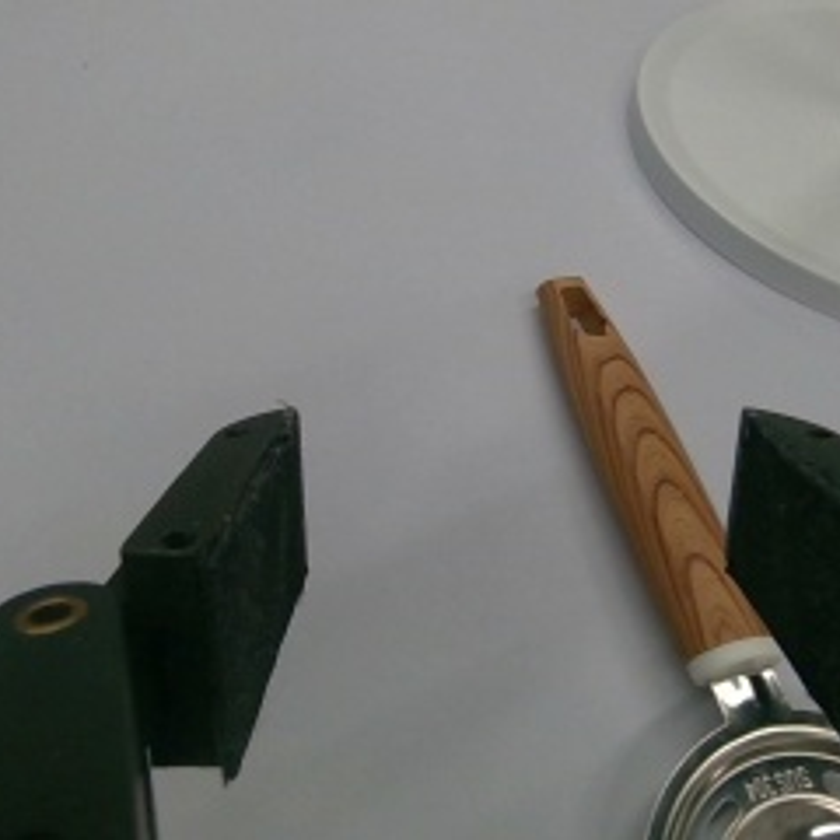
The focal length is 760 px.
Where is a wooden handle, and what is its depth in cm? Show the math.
Pixel: (642, 460)
Opposite edges: (609, 494), (686, 461)
Size in pixels = sqrt((686 - 609)^2 + (494 - 461)^2) = 84 px
Real size ≈ 1.9 cm
Distance from the camera = focal length * real size / size in pixels = 760 * 1.9 / 84 = 17.2 cm
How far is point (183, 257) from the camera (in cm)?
24.0
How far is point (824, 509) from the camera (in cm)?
8.2
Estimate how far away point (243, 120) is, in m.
0.284
